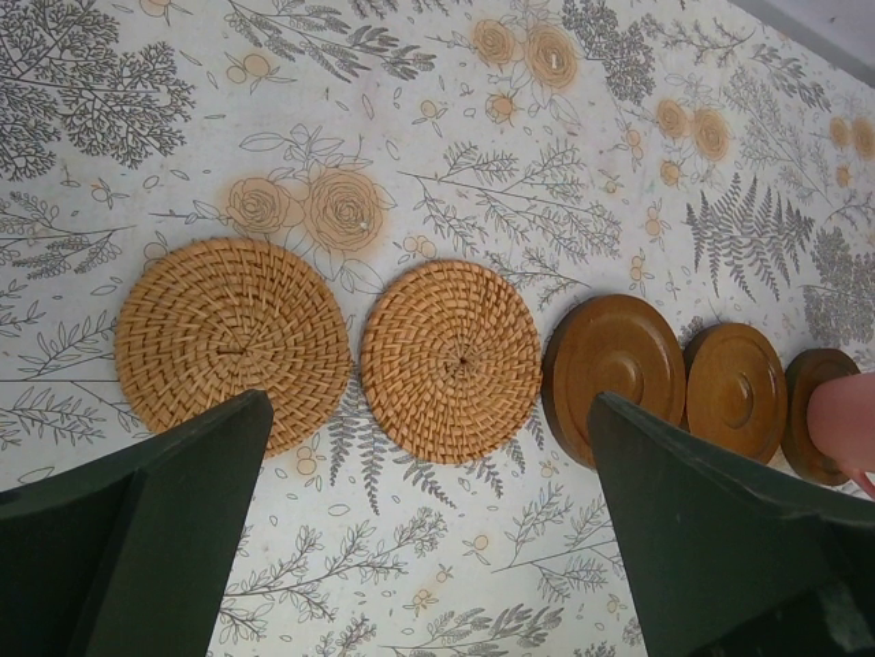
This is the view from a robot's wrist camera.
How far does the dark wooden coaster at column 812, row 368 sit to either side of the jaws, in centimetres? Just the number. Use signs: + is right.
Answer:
29.5
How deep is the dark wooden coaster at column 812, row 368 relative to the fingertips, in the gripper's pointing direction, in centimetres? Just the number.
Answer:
16.2
